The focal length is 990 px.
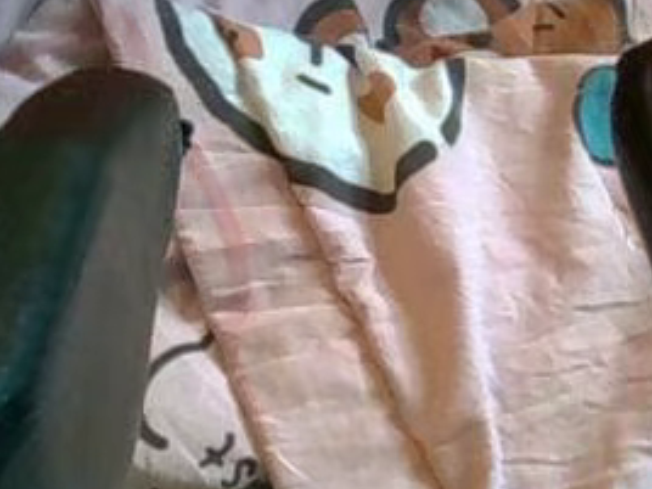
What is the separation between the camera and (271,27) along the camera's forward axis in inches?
13.91

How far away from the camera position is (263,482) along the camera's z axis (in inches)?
10.59

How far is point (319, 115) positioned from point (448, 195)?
48 mm

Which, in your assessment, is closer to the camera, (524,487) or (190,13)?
(524,487)

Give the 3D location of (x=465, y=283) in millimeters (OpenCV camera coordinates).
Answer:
(41, 11, 281)

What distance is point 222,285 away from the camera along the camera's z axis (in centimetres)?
28.4

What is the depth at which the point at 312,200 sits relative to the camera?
0.961ft

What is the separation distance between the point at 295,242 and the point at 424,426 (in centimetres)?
6.7

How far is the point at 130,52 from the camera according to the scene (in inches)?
11.65

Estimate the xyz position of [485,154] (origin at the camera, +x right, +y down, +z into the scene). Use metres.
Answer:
(0.052, -0.029, 0.307)

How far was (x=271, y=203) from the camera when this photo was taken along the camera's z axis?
0.29 meters

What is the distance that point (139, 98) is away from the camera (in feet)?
0.29

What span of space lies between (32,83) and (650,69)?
0.24m

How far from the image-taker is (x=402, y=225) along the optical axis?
29.2cm

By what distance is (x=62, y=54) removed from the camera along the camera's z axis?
301mm

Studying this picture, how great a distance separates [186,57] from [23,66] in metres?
0.05

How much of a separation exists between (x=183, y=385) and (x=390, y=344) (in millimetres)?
58

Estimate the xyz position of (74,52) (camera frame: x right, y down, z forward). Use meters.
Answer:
(-0.076, -0.059, 0.302)

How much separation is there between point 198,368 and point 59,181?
20.9 cm

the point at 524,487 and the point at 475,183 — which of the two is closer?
the point at 524,487
